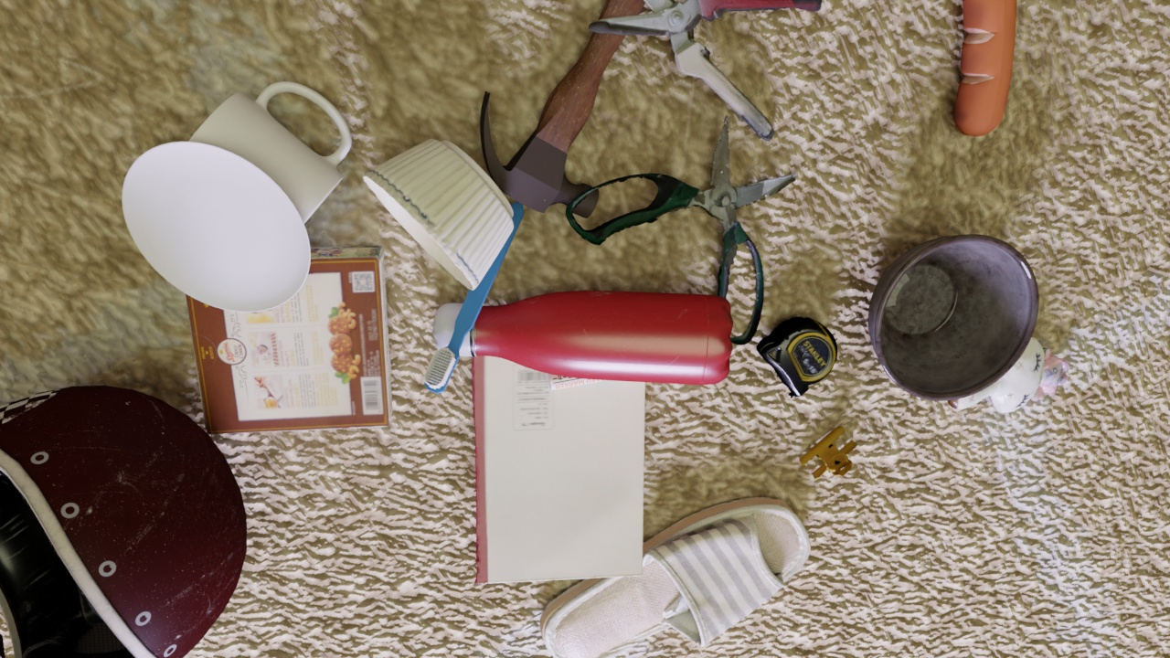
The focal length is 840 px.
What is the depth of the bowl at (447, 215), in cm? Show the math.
Opposite edges: (376, 165), (483, 278)
Real size across the line of sight ≈ 11.6 cm
Size in pixels = √((483 − 376)² + (278 − 165)²) = 156 px
Depth = focal length × real size / size in pixels = 840 × 11.6 / 156 = 62.5 cm
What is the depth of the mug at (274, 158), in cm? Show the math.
Opposite edges: (225, 99), (339, 182)
Real size across the line of sight ≈ 10.3 cm
Size in pixels = √((339 − 225)² + (182 − 99)²) = 141 px
Depth = focal length × real size / size in pixels = 840 × 10.3 / 141 = 61.4 cm
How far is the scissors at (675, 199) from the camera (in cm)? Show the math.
Opposite edges: (567, 205), (754, 335)
Real size across the line of sight ≈ 18.9 cm
Size in pixels = √((754 − 567)² + (335 − 205)²) = 228 px
Depth = focal length × real size / size in pixels = 840 × 18.9 / 228 = 69.6 cm
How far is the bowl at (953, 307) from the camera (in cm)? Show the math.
Opposite edges: (868, 317), (1037, 317)
Real size across the line of sight ≈ 14.7 cm
Size in pixels = 1037 − 868 = 169 px
Depth = focal length × real size / size in pixels = 840 × 14.7 / 169 = 73.1 cm
